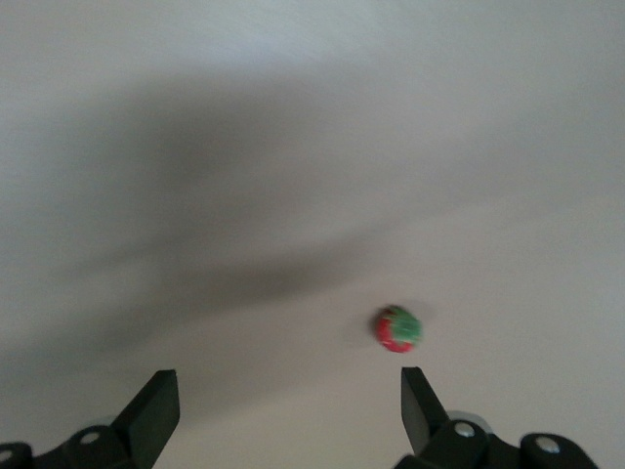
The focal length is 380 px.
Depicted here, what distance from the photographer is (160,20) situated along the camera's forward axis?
192 millimetres

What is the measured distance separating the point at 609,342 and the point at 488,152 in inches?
9.26

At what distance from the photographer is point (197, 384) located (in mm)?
299

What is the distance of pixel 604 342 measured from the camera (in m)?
0.34

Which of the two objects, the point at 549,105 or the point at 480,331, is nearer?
the point at 549,105

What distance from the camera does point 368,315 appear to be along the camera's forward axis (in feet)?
0.96

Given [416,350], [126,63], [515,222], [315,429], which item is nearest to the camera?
[126,63]

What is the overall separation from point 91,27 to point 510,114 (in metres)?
0.24

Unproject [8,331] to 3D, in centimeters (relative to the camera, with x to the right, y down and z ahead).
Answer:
(-21.0, 6.6, 25.7)

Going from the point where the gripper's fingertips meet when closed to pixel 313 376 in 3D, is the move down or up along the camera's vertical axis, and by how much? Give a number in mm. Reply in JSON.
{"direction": "down", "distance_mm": 57}

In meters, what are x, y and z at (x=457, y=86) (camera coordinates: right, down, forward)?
(0.086, -0.090, 0.226)

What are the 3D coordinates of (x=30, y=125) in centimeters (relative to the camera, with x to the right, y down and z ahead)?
(-15.5, -6.0, 20.4)

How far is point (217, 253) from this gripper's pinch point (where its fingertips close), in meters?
0.12

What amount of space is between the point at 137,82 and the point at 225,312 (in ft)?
0.52

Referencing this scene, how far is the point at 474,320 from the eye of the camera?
0.31 m

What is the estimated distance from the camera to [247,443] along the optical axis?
0.34 metres

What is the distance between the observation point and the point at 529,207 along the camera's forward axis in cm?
26.8

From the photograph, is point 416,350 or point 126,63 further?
point 416,350

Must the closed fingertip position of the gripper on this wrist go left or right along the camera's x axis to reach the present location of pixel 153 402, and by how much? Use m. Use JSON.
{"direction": "left", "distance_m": 0.043}

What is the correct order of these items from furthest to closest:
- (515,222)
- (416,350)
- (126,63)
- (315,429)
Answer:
(315,429), (416,350), (515,222), (126,63)

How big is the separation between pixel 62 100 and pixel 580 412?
51.0 cm

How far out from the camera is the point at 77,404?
29.2 centimetres

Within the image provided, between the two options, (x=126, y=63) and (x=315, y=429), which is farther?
(x=315, y=429)

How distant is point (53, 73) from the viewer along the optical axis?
196mm

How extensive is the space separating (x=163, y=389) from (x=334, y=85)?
0.18 m

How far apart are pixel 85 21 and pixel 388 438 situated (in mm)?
392

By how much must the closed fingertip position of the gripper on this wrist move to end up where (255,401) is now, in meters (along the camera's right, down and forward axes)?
(-0.039, 0.079, 0.152)
